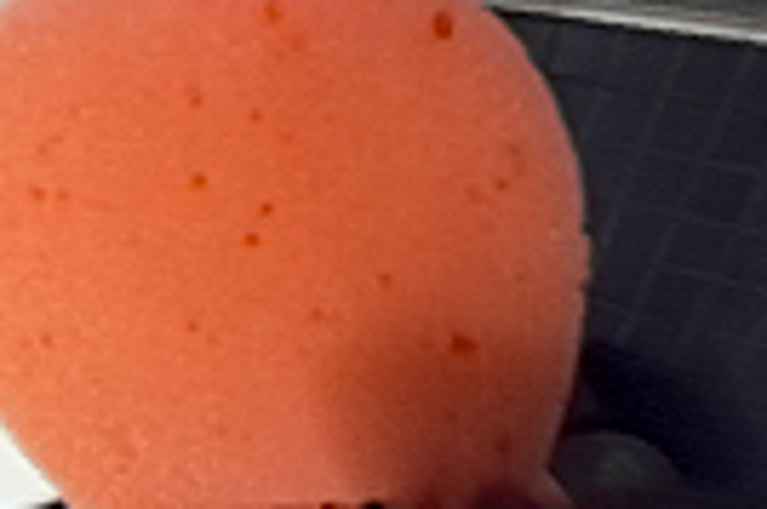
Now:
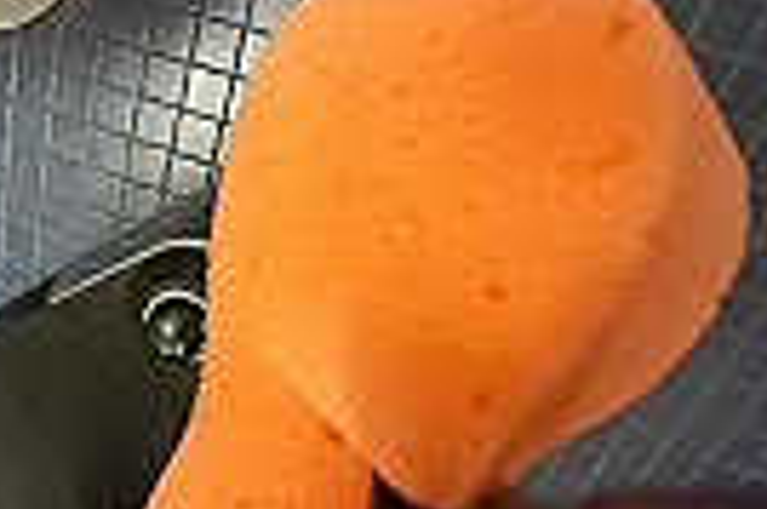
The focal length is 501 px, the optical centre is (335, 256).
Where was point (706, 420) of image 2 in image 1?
out of view
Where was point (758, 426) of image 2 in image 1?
out of view
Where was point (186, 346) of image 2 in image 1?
out of view
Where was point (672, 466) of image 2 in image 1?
out of view
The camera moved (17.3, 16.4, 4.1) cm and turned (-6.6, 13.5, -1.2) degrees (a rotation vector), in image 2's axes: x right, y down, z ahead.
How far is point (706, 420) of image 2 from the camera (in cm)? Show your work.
Same point in image 1: out of view, so can't triangulate
Depth by eye ~ 60.4 cm
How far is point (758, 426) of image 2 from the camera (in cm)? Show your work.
Same point in image 1: out of view, so can't triangulate
Depth by eye ~ 59.8 cm
